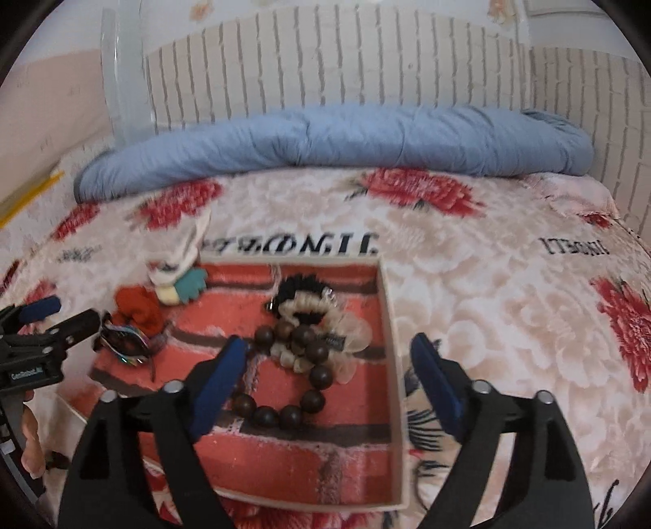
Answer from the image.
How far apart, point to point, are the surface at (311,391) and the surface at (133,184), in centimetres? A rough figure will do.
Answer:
85
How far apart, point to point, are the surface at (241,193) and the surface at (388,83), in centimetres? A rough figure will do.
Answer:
78
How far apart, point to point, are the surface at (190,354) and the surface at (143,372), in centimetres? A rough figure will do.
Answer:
6
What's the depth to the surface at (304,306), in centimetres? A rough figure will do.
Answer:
22
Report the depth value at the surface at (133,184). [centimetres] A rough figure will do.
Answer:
61
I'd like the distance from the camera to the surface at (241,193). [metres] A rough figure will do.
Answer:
0.52
